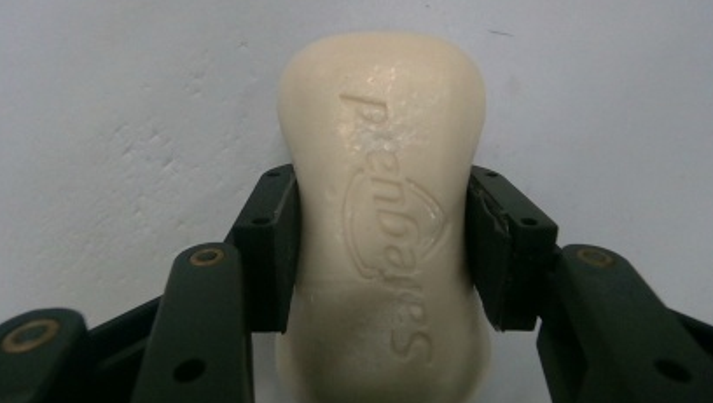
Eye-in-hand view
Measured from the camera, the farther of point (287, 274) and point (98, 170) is point (98, 170).
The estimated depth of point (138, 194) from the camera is 11.0 cm.
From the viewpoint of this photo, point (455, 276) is 8.0 cm away.
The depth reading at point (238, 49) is 11.3 cm.
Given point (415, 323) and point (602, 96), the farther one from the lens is point (602, 96).
